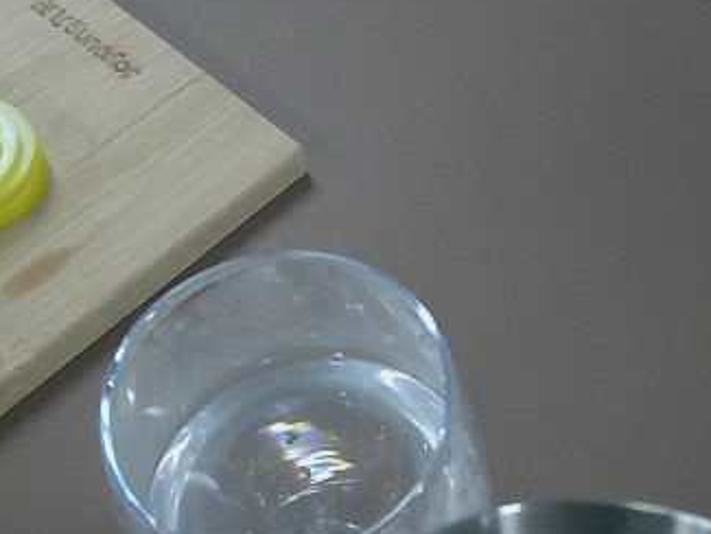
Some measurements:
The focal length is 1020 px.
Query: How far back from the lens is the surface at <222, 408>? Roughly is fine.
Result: Looks like 22 cm.
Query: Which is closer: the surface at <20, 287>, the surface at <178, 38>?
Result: Looks like the surface at <20, 287>.
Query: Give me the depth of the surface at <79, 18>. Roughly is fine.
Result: Looks like 50 cm.
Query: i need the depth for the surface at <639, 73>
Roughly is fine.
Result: 48 cm.
